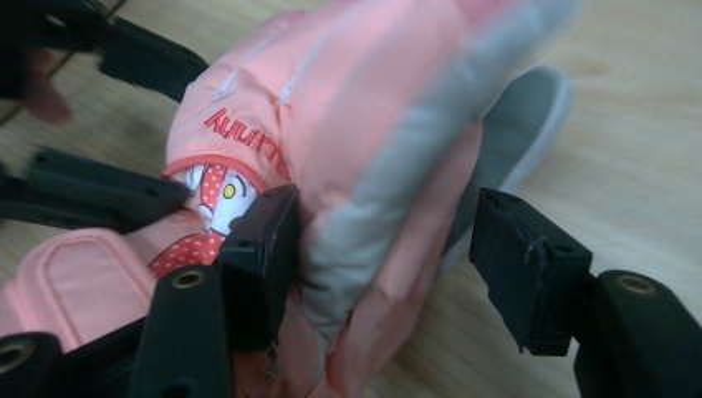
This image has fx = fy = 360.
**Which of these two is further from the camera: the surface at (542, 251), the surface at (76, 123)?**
The surface at (76, 123).

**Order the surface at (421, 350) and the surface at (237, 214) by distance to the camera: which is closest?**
The surface at (237, 214).

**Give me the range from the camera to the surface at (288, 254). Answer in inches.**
3 inches.

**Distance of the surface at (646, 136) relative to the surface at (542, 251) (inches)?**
4 inches.

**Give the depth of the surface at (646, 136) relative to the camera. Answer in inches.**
5 inches.

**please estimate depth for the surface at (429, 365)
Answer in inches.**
5 inches.

